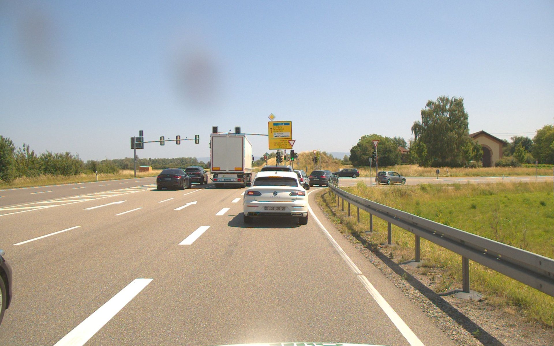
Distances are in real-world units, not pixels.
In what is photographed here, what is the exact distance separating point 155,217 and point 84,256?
6759 mm

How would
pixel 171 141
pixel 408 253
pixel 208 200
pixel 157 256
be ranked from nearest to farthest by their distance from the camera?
1. pixel 157 256
2. pixel 408 253
3. pixel 208 200
4. pixel 171 141

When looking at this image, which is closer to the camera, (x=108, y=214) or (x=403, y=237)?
(x=403, y=237)

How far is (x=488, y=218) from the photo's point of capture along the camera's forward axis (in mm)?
27841

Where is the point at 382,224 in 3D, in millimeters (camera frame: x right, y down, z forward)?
(2825, 1442, 13067)

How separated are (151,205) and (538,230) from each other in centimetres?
1926

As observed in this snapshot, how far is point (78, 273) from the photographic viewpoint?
267 inches

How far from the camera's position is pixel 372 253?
8.75 metres

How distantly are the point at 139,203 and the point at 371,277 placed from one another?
15.6 meters

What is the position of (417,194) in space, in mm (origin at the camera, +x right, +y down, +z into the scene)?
(12645, 2145, 43340)

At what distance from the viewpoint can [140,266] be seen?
728 centimetres

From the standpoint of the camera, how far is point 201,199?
23238mm

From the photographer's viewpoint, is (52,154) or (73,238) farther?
(52,154)

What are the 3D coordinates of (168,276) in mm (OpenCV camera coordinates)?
(-1603, 1445, 6609)

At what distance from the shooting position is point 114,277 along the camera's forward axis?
6.56 m

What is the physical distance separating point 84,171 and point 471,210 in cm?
4384

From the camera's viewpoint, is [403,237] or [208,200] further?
[208,200]

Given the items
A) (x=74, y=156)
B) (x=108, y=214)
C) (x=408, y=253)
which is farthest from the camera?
(x=74, y=156)

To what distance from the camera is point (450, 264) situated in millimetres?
7518

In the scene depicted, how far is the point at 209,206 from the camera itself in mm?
18856

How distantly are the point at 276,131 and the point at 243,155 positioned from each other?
17.4 m

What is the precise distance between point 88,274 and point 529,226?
2483cm

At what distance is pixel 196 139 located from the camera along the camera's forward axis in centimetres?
7445
